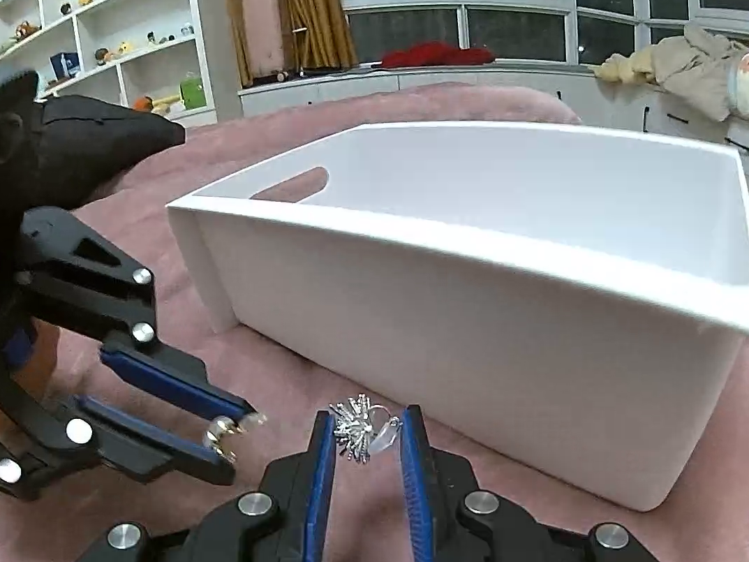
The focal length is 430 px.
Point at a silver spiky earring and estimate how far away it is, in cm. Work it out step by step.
Position in the image: (360, 431)
Edge pixels: (354, 396), (374, 453)
Apparent size = √((374 − 354)² + (453 − 396)²) = 60 px
Actual size ≈ 1.8 cm
Depth = focal length × actual size ÷ apparent size = 430 × 1.8 ÷ 60 = 12.9 cm
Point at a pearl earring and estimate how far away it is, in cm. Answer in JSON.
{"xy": [224, 431], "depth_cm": 13.1}
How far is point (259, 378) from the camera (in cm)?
22.3
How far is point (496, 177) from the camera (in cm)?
26.4
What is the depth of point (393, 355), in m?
0.166
